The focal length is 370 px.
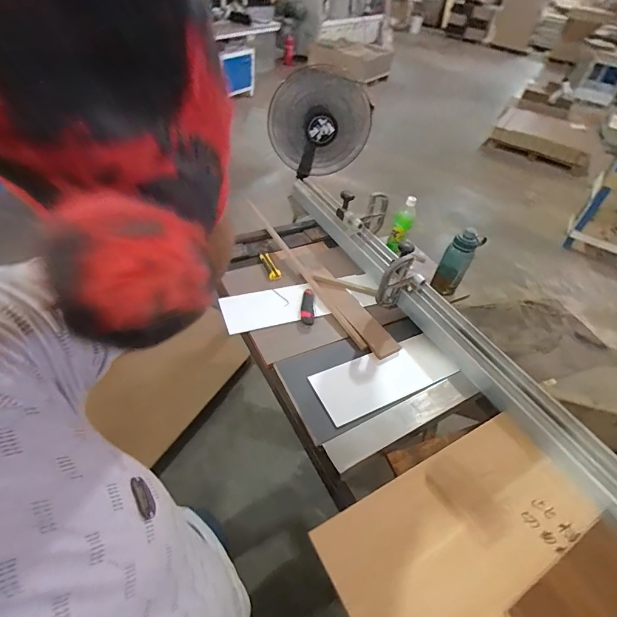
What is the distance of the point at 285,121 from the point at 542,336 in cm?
183.3

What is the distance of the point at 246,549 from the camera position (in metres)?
1.30

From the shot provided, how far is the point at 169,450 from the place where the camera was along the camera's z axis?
4.956 feet

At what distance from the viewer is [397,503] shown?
0.69 metres

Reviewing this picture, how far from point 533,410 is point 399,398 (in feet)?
0.96

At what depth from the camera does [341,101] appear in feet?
4.70

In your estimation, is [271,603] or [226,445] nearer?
[271,603]

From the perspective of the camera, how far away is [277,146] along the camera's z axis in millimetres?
1654

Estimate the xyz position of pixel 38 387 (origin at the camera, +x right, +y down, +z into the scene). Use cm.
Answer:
(-17.6, 5.2, 24.0)

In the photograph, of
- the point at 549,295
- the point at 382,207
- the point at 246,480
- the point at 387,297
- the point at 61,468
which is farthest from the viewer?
the point at 549,295

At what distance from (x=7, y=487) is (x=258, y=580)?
131.4 cm

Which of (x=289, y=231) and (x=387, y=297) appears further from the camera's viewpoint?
(x=289, y=231)

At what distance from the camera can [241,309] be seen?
3.446 feet

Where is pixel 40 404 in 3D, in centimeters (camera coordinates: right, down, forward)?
(-17.3, 6.2, 23.7)

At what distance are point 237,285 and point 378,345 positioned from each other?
45.9cm

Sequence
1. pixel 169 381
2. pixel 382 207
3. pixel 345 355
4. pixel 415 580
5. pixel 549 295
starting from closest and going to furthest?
pixel 415 580 → pixel 345 355 → pixel 382 207 → pixel 169 381 → pixel 549 295

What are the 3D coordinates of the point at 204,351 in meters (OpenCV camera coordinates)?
(-0.600, 0.248, 2.137)

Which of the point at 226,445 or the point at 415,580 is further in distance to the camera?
the point at 226,445

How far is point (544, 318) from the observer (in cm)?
224.1

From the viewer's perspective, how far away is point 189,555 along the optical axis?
13.26 inches

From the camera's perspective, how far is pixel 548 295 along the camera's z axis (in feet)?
8.03

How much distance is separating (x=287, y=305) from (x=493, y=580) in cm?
75.9

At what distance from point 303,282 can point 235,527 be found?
3.088 ft
